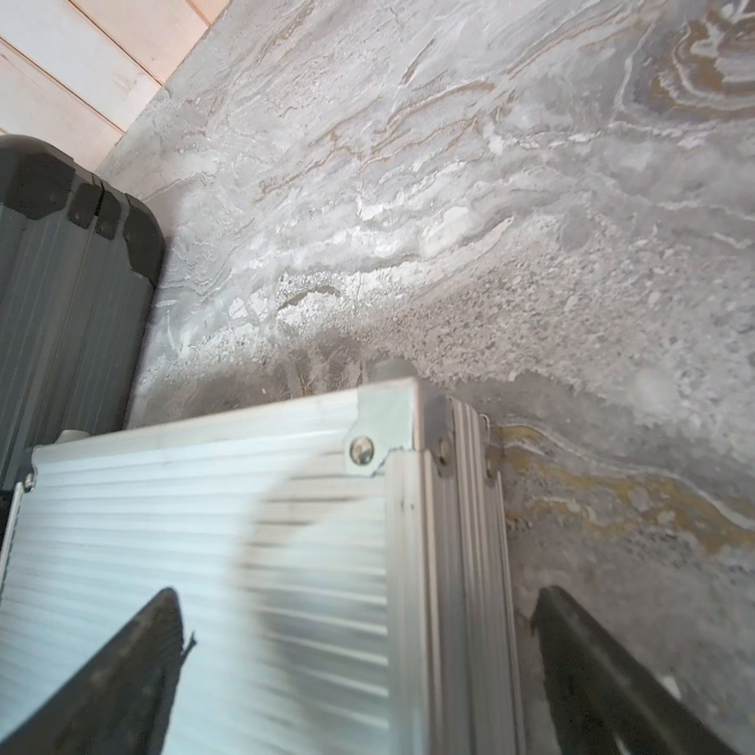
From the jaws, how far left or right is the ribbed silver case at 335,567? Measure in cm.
left: 0.8 cm
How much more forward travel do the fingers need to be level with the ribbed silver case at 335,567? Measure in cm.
0.7 cm
